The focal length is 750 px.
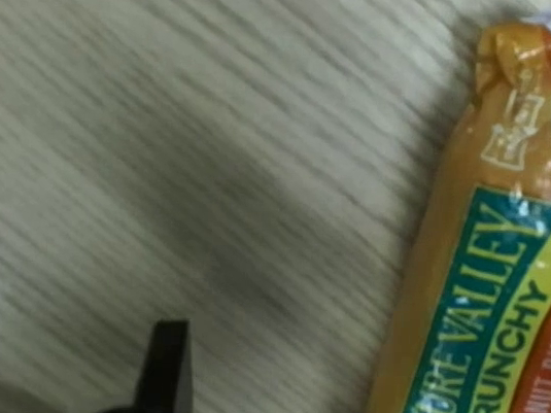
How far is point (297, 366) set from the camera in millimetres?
173

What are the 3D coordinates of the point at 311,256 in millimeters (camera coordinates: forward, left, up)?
(165, -8, -11)

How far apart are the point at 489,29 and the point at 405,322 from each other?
0.058 metres

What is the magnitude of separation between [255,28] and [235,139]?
0.022 meters

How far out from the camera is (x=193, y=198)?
15.9 cm

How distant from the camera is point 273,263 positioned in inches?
6.48

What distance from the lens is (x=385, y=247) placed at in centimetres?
16.6

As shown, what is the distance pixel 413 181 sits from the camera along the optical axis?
16.2 centimetres

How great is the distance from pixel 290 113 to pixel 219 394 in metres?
0.068

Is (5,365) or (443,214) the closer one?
(443,214)

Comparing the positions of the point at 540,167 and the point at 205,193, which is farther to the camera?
the point at 205,193

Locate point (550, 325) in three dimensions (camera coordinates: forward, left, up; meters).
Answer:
(0.141, -0.051, -0.023)

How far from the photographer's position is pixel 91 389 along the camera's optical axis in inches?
6.72

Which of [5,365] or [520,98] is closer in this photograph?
[520,98]

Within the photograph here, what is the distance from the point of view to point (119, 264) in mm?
162

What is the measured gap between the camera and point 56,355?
16.7 centimetres

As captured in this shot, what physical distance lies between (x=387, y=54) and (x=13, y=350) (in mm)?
104

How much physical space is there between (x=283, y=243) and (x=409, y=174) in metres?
0.030

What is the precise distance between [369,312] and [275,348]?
23 millimetres

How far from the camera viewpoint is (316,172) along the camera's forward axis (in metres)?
0.160

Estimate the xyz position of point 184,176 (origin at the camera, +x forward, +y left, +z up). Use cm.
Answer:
(15.8, 1.9, 0.6)
